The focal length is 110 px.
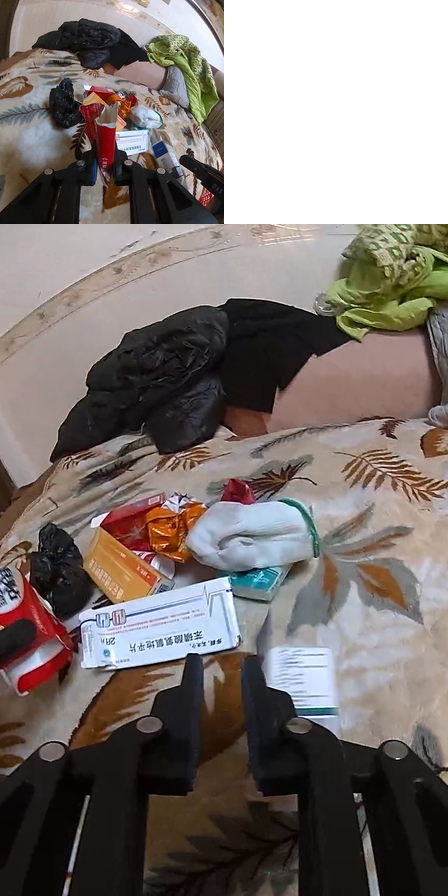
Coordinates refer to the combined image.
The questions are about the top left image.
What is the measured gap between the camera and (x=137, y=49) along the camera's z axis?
0.648 meters

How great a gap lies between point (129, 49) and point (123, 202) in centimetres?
74.6

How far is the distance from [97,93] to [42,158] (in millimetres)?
190

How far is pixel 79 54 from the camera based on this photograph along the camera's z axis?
500 mm

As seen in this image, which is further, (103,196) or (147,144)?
(147,144)

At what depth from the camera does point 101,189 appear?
13.5 cm

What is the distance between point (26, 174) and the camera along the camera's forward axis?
0.321 feet

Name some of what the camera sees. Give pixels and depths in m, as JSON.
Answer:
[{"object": "torn red packet", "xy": [106, 138], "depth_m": 0.074}]

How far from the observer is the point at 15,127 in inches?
5.65

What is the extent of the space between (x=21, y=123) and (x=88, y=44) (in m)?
0.508

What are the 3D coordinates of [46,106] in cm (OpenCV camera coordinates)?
(-15.3, -1.4, 21.5)

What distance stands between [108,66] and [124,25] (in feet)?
1.542

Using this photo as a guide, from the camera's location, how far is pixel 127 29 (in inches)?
27.43

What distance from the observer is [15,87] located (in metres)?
0.207

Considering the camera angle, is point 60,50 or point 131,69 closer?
point 60,50

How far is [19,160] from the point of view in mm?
106

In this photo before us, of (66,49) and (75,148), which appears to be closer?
(75,148)

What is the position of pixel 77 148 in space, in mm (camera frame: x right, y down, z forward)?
(-63, 67, 178)
